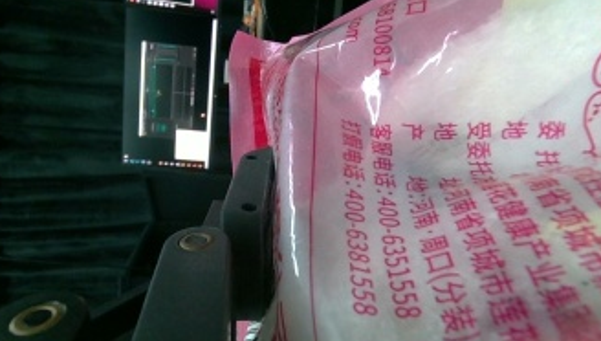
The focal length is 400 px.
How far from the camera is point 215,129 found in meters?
1.727

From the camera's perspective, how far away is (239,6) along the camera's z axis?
1.650 meters

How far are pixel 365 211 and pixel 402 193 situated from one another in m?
0.010

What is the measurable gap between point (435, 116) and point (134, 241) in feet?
7.081

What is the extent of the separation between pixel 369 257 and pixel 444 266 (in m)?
0.014

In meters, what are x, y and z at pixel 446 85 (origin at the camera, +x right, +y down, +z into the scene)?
(0.035, -0.020, 0.096)

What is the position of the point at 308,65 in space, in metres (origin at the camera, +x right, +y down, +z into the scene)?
(0.002, -0.026, 0.100)

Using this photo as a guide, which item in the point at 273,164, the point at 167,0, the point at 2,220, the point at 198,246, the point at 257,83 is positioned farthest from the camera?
the point at 2,220

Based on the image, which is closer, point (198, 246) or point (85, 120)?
point (198, 246)

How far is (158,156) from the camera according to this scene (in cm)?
172.4

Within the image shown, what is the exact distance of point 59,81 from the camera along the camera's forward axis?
1.886 metres

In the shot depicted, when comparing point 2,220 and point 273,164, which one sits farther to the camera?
point 2,220

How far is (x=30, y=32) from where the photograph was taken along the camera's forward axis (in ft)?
6.023

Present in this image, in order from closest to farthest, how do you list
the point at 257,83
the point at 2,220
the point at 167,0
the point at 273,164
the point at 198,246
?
the point at 198,246 < the point at 273,164 < the point at 257,83 < the point at 167,0 < the point at 2,220

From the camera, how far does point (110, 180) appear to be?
1.975 metres

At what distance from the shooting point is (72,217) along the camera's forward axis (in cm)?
200.7

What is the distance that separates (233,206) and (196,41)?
1720 mm

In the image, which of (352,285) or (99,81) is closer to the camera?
(352,285)

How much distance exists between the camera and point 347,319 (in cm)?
7.0

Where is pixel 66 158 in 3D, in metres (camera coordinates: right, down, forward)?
(-1.147, -0.058, 1.952)

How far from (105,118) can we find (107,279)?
0.841 meters

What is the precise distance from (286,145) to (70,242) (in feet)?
7.555

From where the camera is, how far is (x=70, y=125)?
192.4 cm
